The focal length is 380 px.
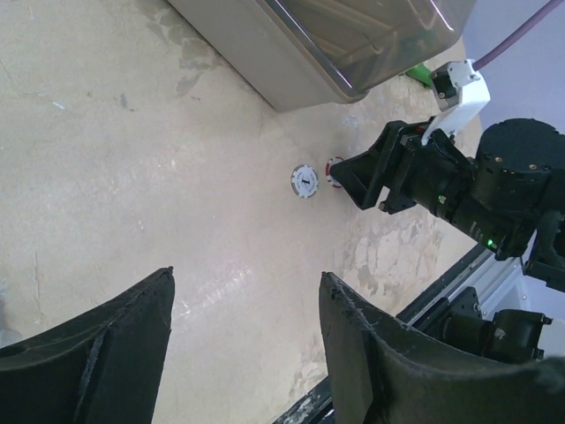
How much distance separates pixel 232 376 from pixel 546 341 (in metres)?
0.39

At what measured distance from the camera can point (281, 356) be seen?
429 mm

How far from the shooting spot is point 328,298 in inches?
4.83

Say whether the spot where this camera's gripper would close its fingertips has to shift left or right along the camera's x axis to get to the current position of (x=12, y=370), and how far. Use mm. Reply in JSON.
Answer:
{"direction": "left", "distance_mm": 25}

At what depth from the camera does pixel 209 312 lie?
1.234ft

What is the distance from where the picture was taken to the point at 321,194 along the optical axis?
0.47 metres

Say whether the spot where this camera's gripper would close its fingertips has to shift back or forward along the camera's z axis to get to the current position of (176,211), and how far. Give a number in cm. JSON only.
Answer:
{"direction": "forward", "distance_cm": 21.1}

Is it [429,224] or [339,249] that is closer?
[339,249]

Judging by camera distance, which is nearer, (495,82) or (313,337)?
(313,337)

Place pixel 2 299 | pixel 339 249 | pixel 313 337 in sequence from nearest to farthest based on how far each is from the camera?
pixel 2 299 < pixel 313 337 < pixel 339 249

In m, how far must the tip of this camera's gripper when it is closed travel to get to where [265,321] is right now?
0.29

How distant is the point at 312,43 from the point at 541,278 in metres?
0.27

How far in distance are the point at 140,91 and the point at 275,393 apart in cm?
34.6

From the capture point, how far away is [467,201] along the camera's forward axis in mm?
350

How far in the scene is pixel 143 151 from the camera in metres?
0.34

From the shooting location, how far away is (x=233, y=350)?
15.42 inches

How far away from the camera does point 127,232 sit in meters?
0.33

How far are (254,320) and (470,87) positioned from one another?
308 mm

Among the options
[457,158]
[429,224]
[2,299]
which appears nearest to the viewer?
[2,299]

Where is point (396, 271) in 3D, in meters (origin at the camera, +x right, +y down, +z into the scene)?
(0.166, 0.087, 0.559)

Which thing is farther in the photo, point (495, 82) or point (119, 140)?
point (495, 82)

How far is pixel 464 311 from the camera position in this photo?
64.8 cm

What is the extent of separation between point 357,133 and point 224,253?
0.25 meters

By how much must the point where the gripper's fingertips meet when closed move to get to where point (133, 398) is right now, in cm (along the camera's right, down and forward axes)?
(-2.5, 2.3, -5.1)

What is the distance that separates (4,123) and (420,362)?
1.083ft

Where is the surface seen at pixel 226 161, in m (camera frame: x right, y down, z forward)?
(-0.059, -0.053, 0.394)

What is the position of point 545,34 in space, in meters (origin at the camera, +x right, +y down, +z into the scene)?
(0.422, -0.285, 0.624)
